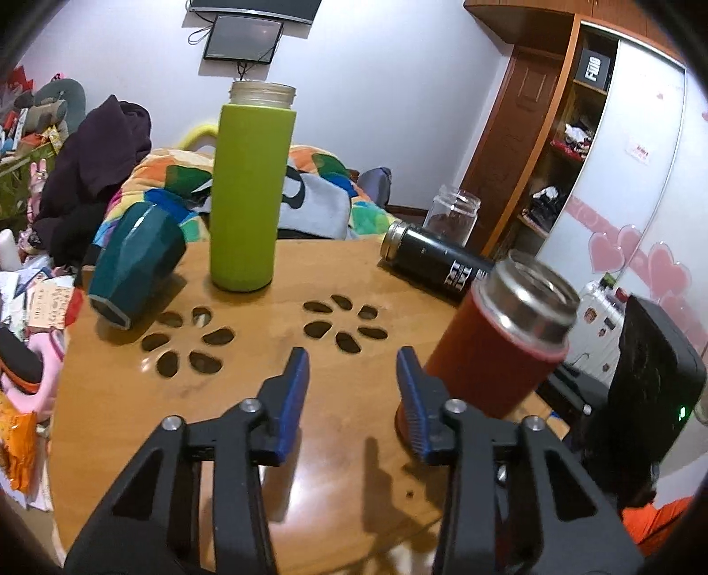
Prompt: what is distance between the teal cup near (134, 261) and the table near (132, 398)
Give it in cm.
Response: 9.7cm.

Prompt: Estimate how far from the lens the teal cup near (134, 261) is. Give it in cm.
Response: 15.1cm.

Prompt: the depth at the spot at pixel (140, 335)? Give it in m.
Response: 0.162m.

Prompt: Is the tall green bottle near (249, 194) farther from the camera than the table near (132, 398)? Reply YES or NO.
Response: YES.

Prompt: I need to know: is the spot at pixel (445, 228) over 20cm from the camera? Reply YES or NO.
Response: YES.

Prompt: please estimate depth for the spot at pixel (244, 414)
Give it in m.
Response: 0.072m.

